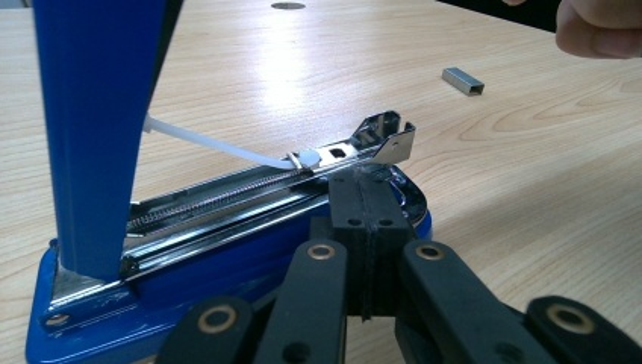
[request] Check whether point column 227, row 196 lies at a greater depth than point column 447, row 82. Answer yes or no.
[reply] No
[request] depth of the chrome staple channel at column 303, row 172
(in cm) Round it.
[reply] 10 centimetres
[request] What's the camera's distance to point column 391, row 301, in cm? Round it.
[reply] 8 centimetres
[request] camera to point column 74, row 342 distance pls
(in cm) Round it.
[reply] 9 centimetres
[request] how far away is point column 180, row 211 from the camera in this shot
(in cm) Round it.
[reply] 10 centimetres
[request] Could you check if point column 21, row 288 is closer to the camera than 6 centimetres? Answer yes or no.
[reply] No
